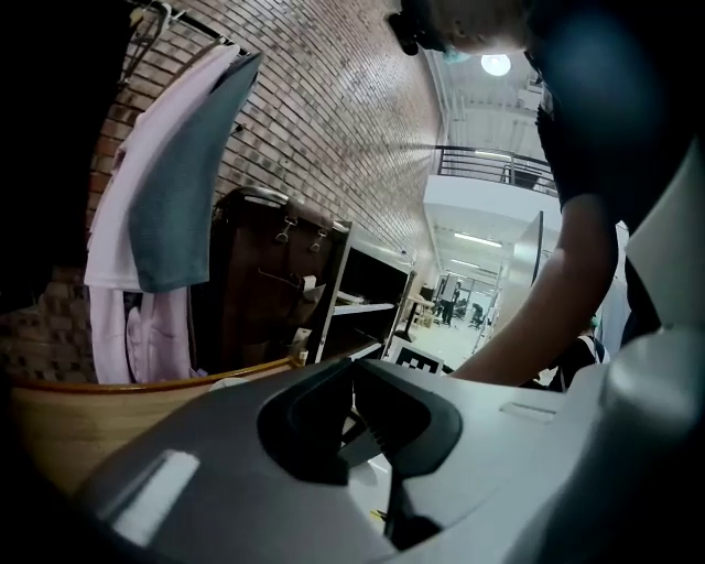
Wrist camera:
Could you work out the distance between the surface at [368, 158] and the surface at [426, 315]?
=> about 4117mm
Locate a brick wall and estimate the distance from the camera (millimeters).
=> [329, 132], 825mm
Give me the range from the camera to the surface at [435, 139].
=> about 2693mm
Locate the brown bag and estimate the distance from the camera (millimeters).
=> [264, 275], 351mm
